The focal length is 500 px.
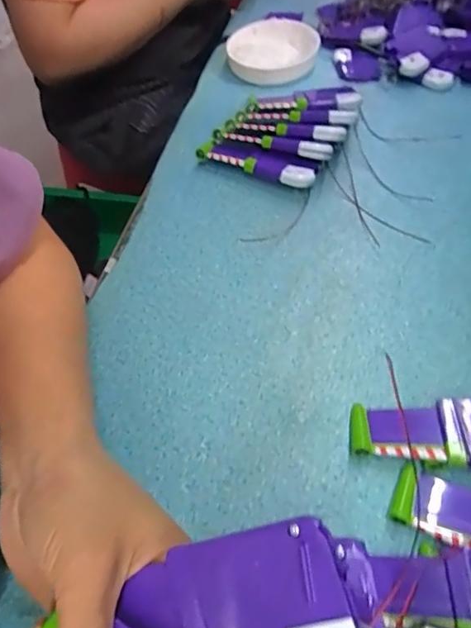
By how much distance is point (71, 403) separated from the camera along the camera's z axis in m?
0.255

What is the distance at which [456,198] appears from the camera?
46.7cm

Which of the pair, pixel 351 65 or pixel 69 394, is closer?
pixel 69 394

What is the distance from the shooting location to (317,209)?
46.3 cm

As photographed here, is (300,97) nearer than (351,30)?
Yes

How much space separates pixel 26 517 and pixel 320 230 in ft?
1.081

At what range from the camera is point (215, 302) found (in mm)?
408

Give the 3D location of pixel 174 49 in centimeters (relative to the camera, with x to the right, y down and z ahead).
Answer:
(-9.4, -40.7, 76.5)

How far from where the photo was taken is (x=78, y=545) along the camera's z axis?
187mm

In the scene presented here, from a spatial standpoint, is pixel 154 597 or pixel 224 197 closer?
pixel 154 597

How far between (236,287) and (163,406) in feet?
0.387

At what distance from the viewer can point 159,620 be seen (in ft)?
0.635

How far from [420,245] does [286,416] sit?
20.1 centimetres

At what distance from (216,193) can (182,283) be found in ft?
0.389

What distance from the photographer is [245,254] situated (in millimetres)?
432

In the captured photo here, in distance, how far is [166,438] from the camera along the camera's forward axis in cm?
34.0

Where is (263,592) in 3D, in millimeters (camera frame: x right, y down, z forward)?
(10, 99, 182)

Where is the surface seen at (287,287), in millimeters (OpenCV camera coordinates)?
(42, -22, 412)

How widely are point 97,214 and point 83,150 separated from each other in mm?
117

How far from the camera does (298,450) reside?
0.331 m

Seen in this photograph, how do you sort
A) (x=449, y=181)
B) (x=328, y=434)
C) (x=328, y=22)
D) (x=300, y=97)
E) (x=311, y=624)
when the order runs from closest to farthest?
1. (x=311, y=624)
2. (x=328, y=434)
3. (x=449, y=181)
4. (x=300, y=97)
5. (x=328, y=22)

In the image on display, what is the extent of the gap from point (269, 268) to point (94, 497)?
0.856 ft

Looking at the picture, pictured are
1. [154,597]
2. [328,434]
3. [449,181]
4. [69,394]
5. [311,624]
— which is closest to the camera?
[311,624]
